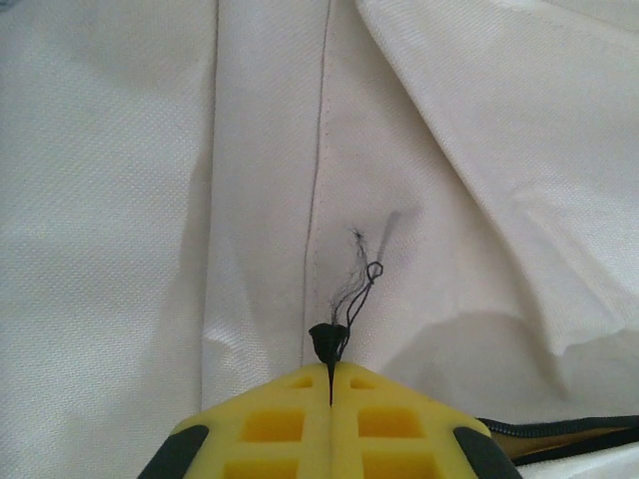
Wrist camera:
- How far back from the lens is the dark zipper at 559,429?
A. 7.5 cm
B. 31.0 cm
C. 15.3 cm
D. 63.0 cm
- C.
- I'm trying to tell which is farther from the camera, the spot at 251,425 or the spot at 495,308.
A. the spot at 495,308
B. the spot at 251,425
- A.
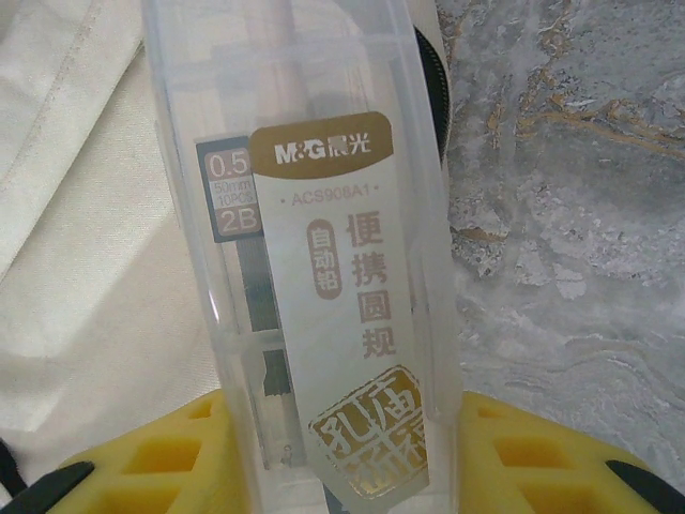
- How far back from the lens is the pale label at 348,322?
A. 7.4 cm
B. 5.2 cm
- A.
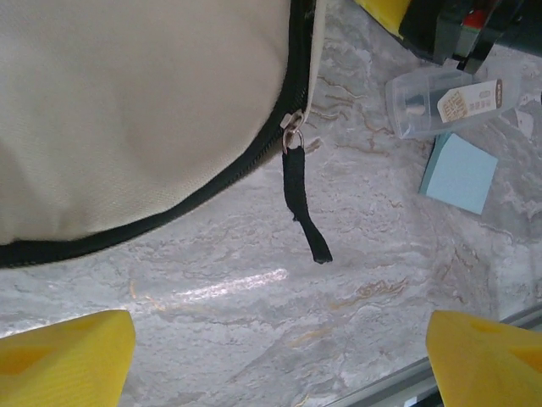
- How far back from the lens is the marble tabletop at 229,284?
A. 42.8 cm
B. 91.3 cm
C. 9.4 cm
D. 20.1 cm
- D.
